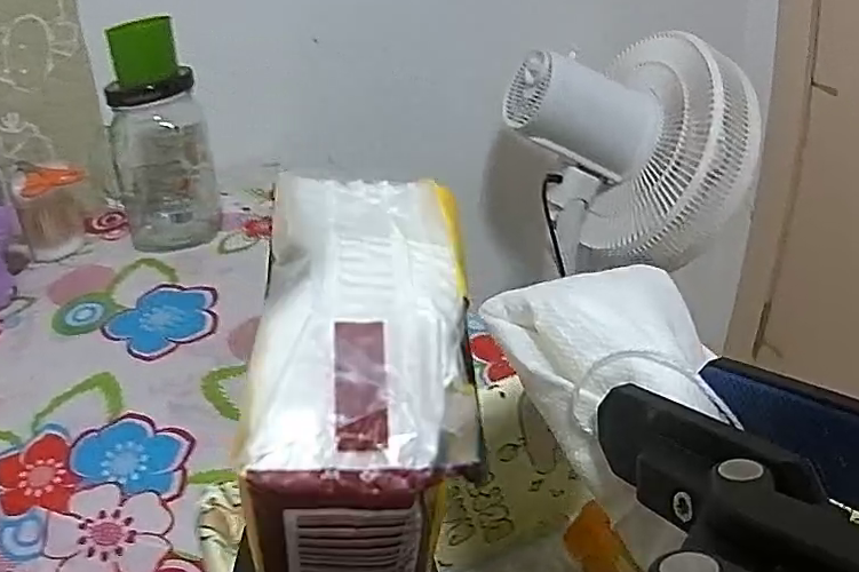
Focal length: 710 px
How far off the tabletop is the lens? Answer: 25 cm
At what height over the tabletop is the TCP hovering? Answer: 15 cm
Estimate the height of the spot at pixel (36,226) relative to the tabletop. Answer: 3 cm
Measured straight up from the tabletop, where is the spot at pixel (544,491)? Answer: 5 cm
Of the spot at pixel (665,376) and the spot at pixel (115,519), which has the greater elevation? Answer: The spot at pixel (665,376)
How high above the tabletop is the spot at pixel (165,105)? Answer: 12 cm
